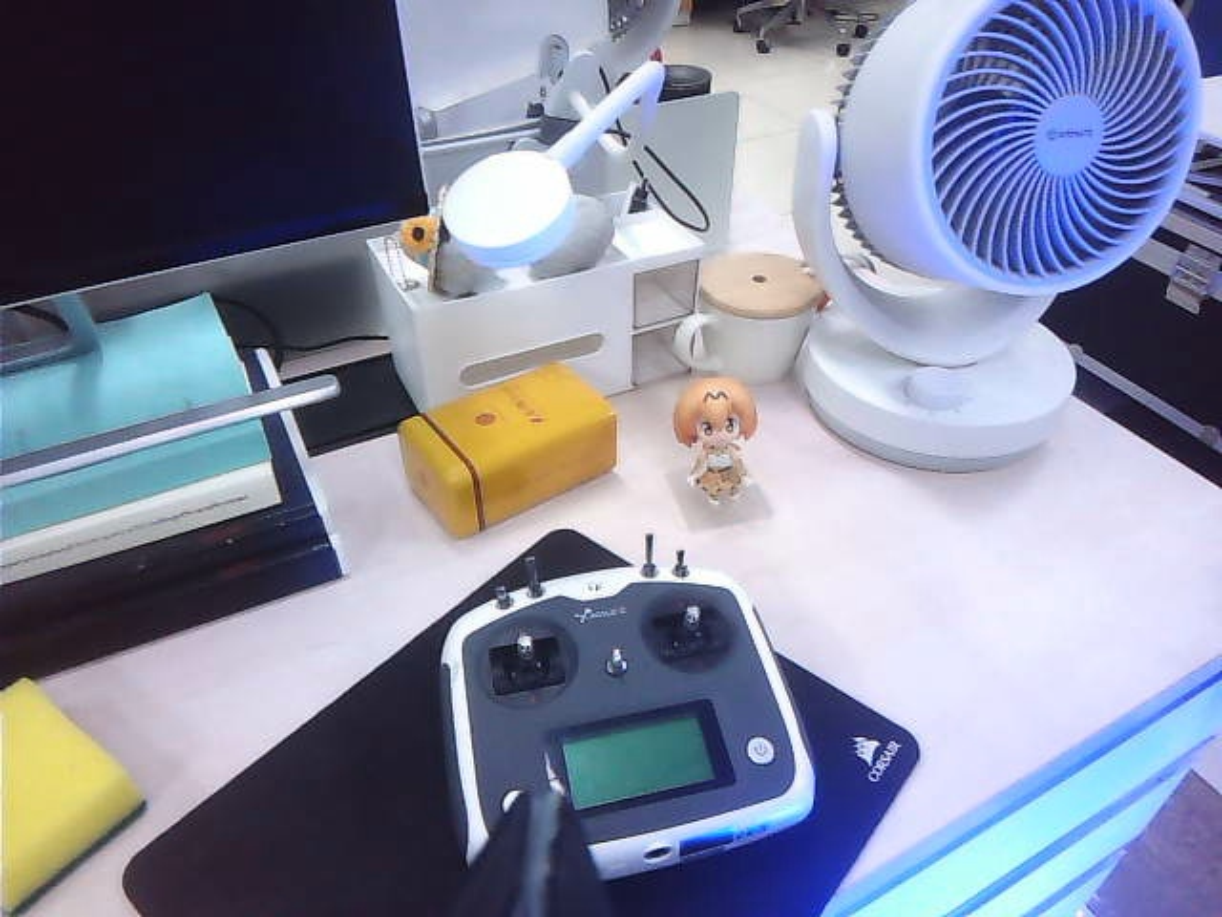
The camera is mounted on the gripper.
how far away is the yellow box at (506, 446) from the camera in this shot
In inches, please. 23.0
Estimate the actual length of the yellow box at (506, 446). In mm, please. 153
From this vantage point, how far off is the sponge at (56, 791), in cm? 42.0
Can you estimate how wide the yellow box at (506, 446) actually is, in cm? 9.2
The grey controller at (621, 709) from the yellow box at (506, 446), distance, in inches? 8.6
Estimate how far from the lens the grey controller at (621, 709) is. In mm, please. 431
